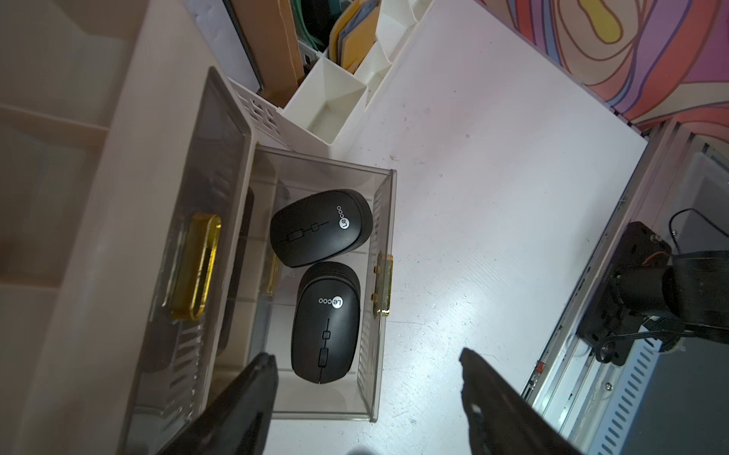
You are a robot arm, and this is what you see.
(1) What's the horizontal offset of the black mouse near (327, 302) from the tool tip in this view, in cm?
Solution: left by 3.4cm
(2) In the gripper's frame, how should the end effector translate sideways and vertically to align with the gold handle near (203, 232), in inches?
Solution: left by 3.3in; up by 1.0in
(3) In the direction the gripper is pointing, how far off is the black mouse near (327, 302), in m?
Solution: 0.114m
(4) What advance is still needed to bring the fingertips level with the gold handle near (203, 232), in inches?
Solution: 2.1in
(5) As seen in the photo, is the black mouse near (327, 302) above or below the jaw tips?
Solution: above
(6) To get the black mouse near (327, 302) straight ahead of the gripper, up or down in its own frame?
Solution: down
